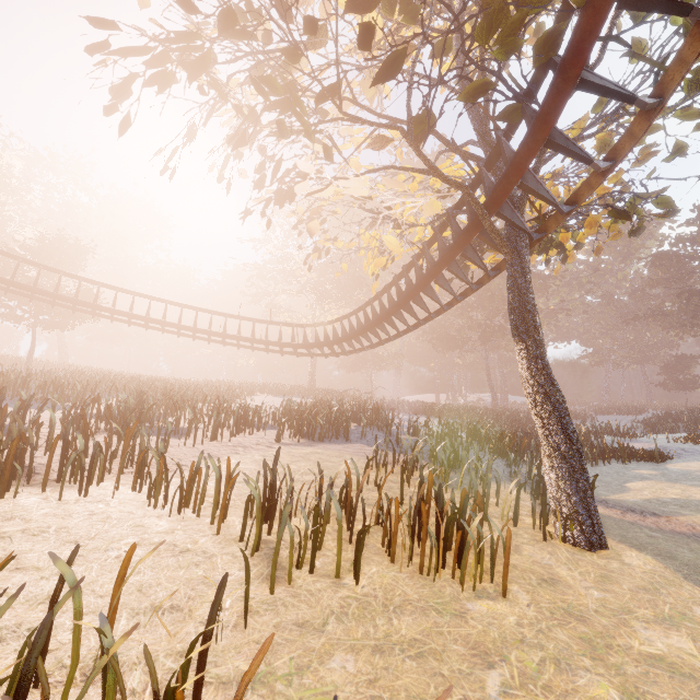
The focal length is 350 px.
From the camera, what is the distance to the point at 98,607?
3.50 meters

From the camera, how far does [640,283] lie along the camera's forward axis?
6366cm

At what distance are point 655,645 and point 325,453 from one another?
8333mm

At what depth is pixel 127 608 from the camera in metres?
3.53

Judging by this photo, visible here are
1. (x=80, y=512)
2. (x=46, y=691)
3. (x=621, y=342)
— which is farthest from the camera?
(x=621, y=342)

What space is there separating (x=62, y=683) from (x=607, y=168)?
9.45 m

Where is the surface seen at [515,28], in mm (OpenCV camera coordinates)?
(2325, -4504, 4910)

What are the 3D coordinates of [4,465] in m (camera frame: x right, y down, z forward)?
(-5.48, 1.83, 5.56)

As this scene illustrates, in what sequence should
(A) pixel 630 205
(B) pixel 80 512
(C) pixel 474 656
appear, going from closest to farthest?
1. (C) pixel 474 656
2. (B) pixel 80 512
3. (A) pixel 630 205

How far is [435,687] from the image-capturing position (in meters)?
3.03

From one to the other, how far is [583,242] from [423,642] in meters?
14.3

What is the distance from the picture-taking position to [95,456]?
6.58 metres

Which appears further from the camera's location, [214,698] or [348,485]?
[348,485]

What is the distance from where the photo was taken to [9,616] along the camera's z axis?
10.7 feet

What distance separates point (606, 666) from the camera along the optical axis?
3494 mm

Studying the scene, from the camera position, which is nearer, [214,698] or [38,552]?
[214,698]

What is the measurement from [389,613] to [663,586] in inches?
175

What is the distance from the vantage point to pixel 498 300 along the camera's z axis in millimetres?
47625

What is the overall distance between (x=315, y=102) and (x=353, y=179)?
1710 millimetres

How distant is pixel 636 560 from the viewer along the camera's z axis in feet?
19.9

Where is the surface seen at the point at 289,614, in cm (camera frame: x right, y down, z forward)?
(-65, 282, 374)

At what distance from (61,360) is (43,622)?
63.6 metres

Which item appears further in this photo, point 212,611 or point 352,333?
point 352,333
